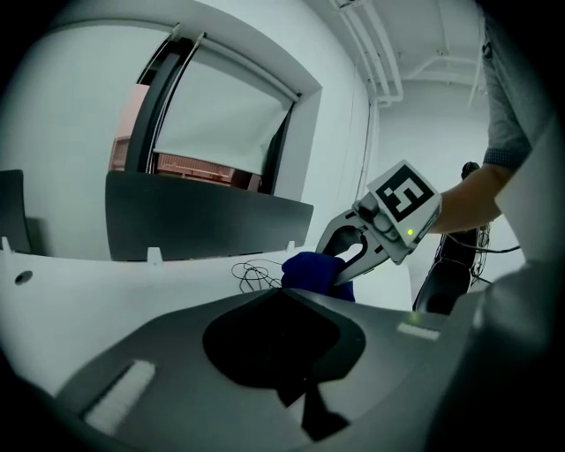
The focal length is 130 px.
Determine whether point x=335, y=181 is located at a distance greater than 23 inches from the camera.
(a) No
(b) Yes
(b)
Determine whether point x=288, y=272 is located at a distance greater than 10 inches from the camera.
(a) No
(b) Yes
(a)
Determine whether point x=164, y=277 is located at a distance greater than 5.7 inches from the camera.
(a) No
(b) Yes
(b)
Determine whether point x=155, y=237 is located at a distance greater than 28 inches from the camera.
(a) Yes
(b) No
(b)
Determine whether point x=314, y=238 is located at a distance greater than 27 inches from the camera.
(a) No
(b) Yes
(b)
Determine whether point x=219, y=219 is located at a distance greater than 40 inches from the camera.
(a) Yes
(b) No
(b)
